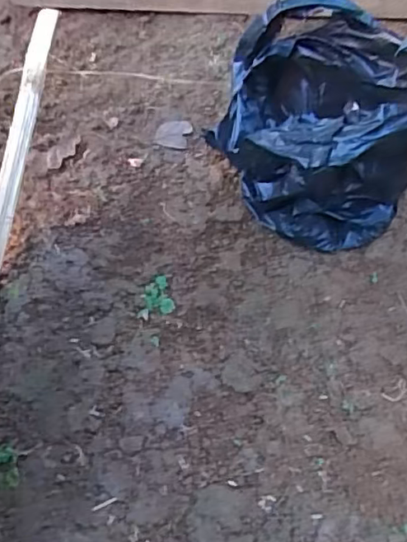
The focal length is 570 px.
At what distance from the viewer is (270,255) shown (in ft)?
1.68

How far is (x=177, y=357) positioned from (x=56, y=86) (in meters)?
0.35

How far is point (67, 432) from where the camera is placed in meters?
0.46

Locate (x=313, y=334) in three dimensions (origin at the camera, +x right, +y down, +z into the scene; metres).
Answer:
(0.092, 0.053, 0.472)

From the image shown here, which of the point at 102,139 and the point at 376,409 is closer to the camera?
the point at 376,409

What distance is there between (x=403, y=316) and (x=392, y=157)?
0.438 ft

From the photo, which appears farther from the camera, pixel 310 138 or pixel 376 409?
pixel 376 409

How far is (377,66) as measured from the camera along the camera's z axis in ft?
1.52

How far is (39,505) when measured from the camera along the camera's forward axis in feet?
1.44

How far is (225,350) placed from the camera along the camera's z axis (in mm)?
470

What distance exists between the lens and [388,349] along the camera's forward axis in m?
0.46

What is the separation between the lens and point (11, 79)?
657mm

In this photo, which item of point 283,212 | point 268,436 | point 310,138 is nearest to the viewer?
point 310,138

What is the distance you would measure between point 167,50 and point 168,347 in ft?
1.16

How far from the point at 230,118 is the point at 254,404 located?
24.6 centimetres

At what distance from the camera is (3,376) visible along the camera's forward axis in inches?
19.23

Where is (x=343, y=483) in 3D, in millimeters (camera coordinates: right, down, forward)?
(104, 156, 418)

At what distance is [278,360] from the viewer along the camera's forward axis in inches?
18.24

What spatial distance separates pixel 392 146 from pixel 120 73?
343mm

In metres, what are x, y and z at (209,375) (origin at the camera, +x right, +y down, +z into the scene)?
(0.006, 0.083, 0.461)

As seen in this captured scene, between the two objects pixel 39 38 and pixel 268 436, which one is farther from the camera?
pixel 39 38

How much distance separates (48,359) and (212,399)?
0.471 ft

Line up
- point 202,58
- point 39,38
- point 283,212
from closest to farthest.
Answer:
point 283,212, point 39,38, point 202,58
